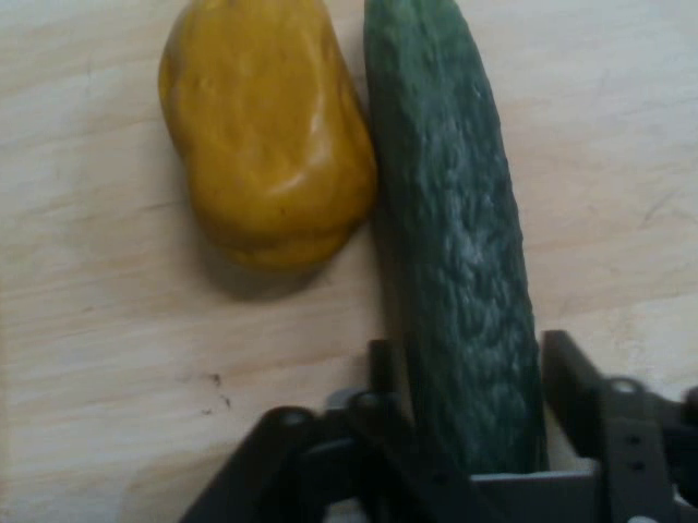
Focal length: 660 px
Query: Where in the image do you see the board, and how far from the camera (in centimeters)?
Result: (109, 361), 21.7cm
Query: The point at (577, 26) is how far from the camera? Reply in plain English.
Result: The point at (577, 26) has a depth from the camera of 22.2cm.
Query: Which is at less depth: the cucumber seen at (458, 250) or the point at (268, 380)? Reply in plain English.
Result: In the comparison between the cucumber seen at (458, 250) and the point at (268, 380), the closer to the camera is the cucumber seen at (458, 250).
Query: Pick the farther one: the point at (70, 272) or the lumpy yellow-orange fruit seen at (268, 131). Reply in plain English.
Result: Measured from the camera, the farther of the point at (70, 272) and the lumpy yellow-orange fruit seen at (268, 131) is the point at (70, 272).
